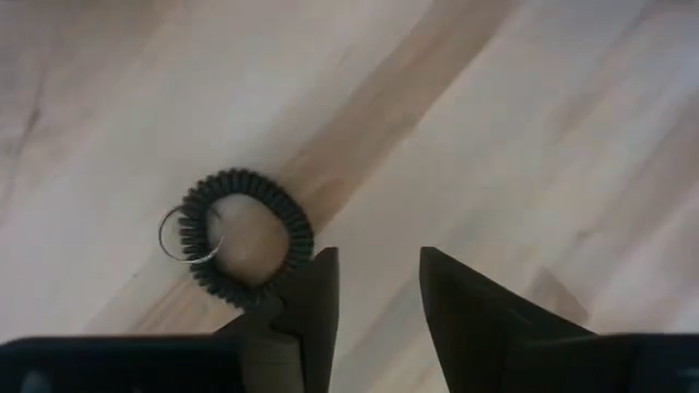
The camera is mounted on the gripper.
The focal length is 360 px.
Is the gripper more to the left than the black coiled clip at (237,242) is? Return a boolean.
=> false
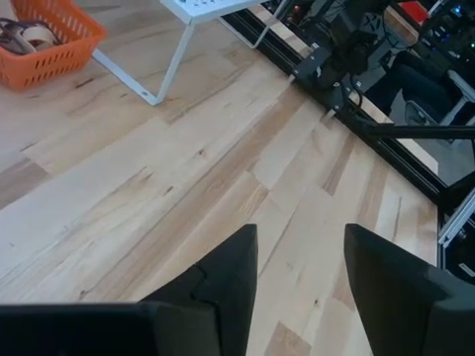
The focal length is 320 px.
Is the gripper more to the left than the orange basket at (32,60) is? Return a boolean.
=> false
